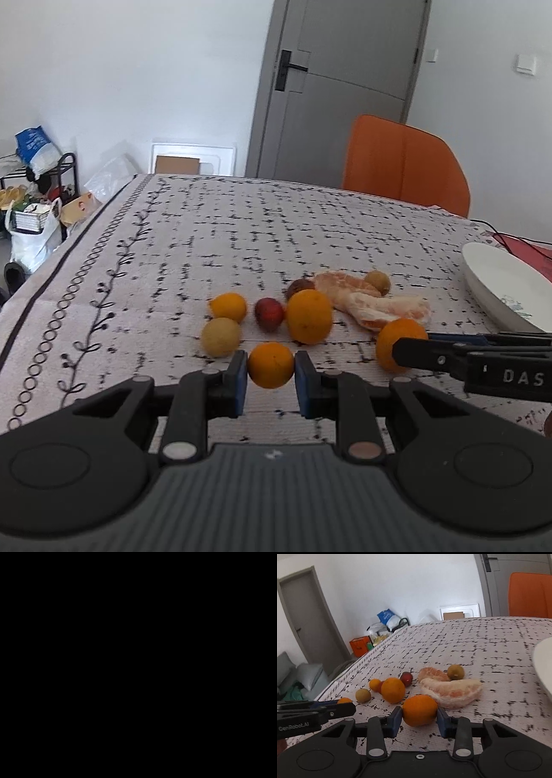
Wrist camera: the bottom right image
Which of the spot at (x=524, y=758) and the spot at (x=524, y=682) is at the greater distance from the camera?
In this photo, of the spot at (x=524, y=758) and the spot at (x=524, y=682), the more distant one is the spot at (x=524, y=682).

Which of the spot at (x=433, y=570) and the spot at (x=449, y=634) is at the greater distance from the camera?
In this photo, of the spot at (x=433, y=570) and the spot at (x=449, y=634), the more distant one is the spot at (x=433, y=570).

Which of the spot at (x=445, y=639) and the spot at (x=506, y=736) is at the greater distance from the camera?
In this photo, of the spot at (x=445, y=639) and the spot at (x=506, y=736), the more distant one is the spot at (x=445, y=639).

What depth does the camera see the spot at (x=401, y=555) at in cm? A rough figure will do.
The distance from the camera to the spot at (x=401, y=555) is 145 centimeters.

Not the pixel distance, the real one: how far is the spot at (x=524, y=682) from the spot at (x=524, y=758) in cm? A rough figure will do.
The 3D distance between the spot at (x=524, y=682) and the spot at (x=524, y=758) comes to 17 centimeters.

